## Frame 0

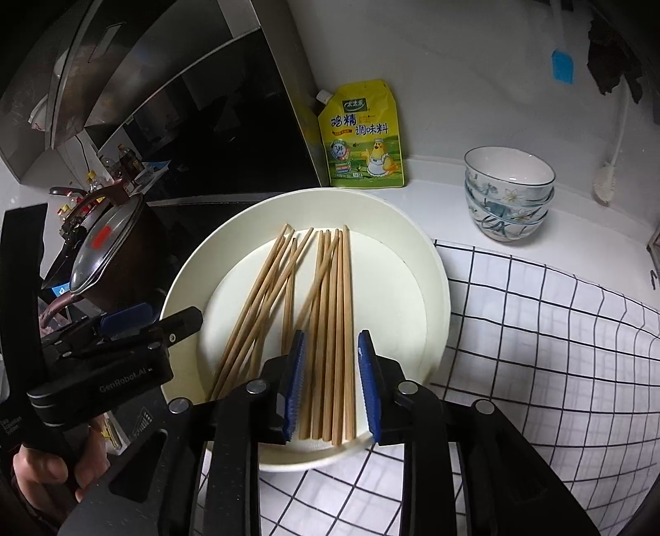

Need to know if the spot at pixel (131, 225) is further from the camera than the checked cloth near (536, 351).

yes

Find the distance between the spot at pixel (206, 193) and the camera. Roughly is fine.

Roughly 21 inches.

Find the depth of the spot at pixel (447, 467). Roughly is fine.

Around 2 inches.

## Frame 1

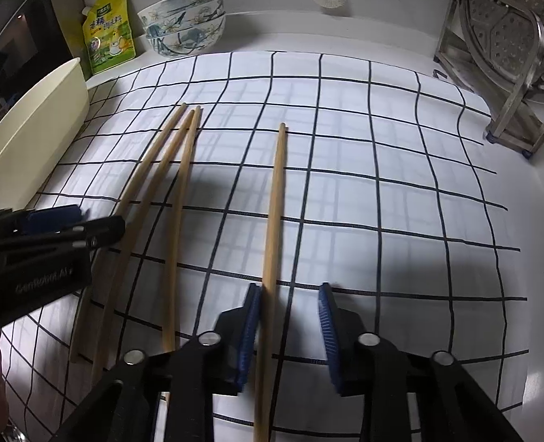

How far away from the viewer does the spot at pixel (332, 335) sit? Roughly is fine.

I'd estimate 3 inches.

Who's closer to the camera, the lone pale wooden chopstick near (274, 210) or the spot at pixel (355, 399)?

It looks like the spot at pixel (355, 399) is nearer.

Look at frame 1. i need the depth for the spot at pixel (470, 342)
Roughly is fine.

Approximately 4 inches.

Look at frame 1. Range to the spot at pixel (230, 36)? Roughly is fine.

Depth: 13 inches.

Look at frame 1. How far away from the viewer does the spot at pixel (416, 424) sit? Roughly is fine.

I'd say 3 inches.

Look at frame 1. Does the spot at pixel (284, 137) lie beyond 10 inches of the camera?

no

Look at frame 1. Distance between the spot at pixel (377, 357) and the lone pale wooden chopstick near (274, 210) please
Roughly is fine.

Around 4 inches, point to point.

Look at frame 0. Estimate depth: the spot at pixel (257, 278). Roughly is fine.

Close to 12 inches.

